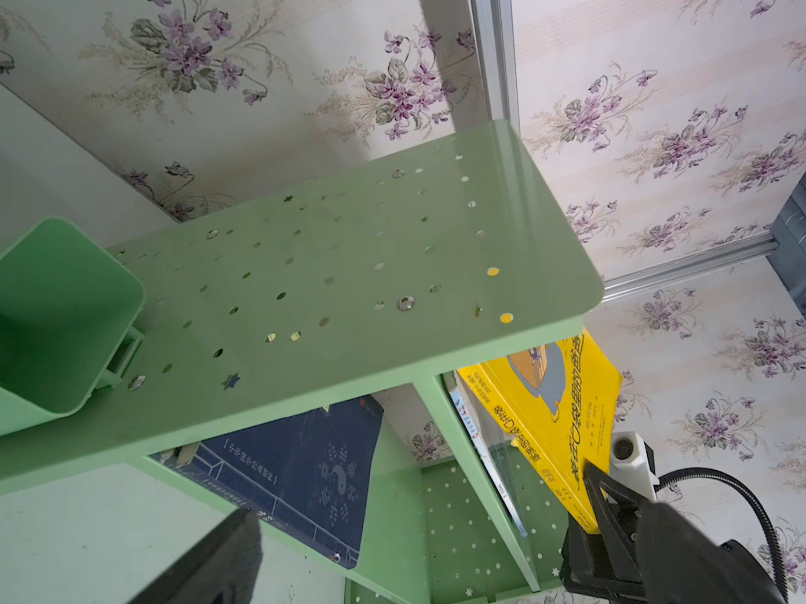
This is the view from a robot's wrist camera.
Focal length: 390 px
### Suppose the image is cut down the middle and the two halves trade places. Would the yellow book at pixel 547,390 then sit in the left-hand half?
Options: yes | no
yes

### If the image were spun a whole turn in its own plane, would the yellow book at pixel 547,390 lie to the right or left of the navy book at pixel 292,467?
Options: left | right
right

